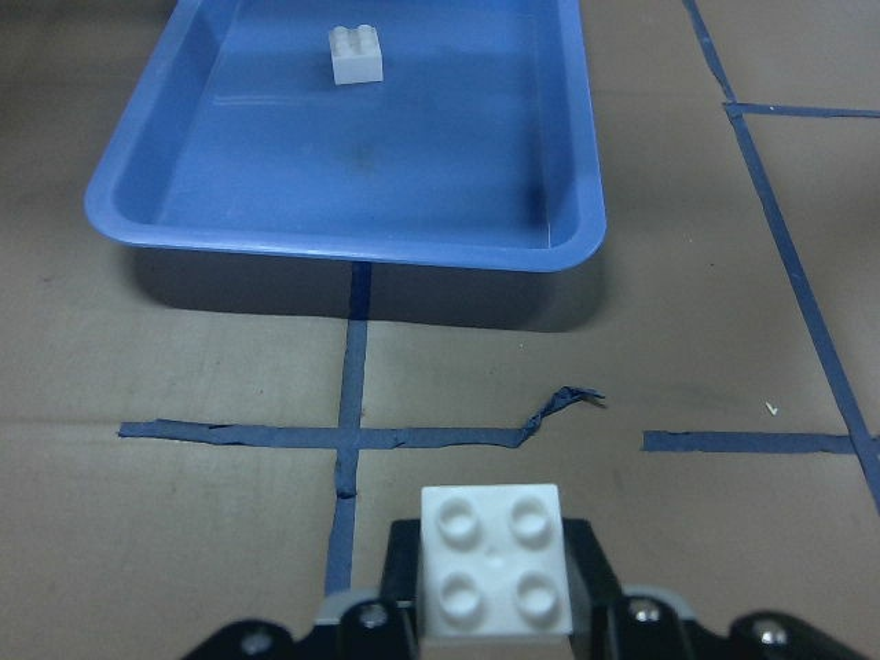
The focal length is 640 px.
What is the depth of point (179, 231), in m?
0.308
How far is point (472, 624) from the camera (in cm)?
13.0
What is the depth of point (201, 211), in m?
0.359
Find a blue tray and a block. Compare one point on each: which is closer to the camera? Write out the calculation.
Blue tray: at (459, 161), depth ≈ 39.1 cm
Block: at (492, 546), depth ≈ 14.0 cm
Comparison: 14.0 < 39.1
Closer: block
